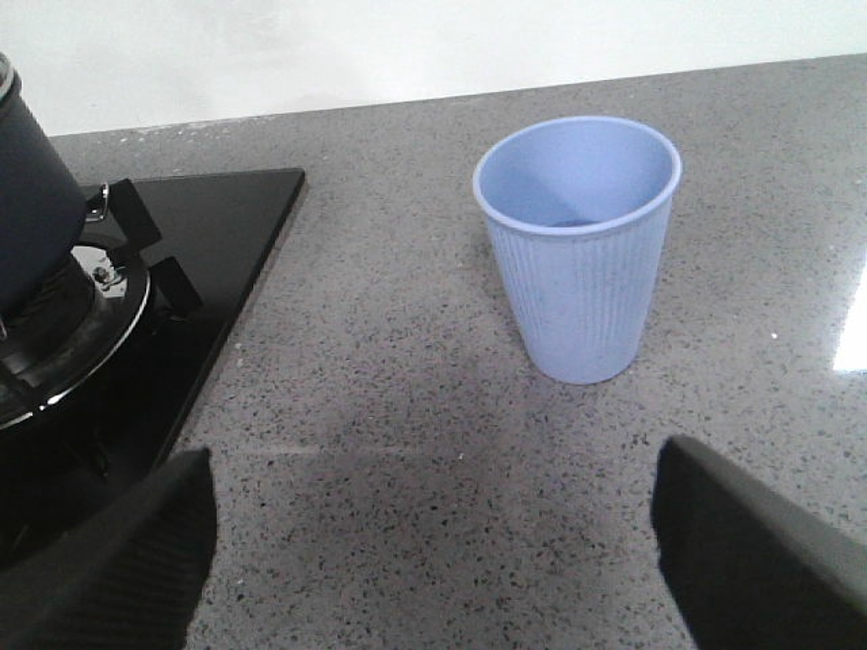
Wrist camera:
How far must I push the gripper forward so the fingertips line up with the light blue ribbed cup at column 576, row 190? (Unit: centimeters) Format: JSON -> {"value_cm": 21.7}
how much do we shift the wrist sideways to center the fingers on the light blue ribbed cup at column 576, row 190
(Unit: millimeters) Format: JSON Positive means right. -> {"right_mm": 68}
